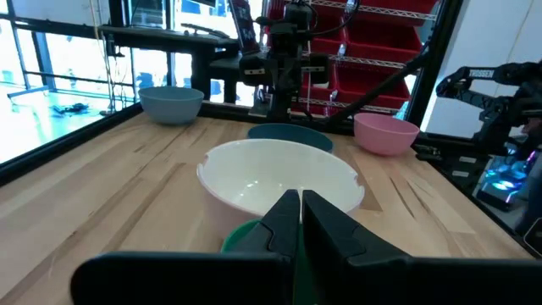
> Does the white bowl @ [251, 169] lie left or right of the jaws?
Looks like left.
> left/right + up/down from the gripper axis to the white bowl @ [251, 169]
The gripper should go 42 millimetres to the left and 91 millimetres down.
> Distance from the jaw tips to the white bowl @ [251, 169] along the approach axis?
Approx. 251 millimetres.
